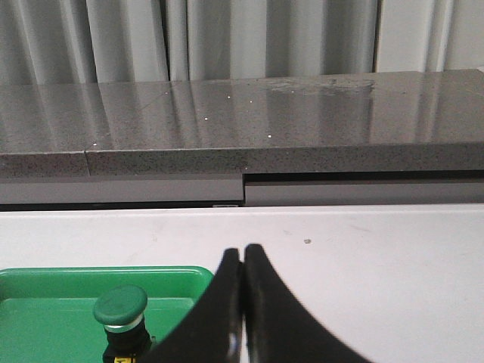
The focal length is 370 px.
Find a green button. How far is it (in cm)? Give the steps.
Pixel: (119, 305)
Opposite edges: (94, 305), (146, 305)
Apparent span = 146 - 94 = 52 px
Real span: about 3.7 cm
Distance = focal length * real span / apparent span = 370 * 3.7 / 52 = 26.3 cm
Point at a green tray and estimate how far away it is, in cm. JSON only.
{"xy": [48, 323], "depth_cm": 36.3}
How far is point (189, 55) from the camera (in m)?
1.094
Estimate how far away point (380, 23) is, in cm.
103.0
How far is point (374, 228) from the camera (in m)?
0.493
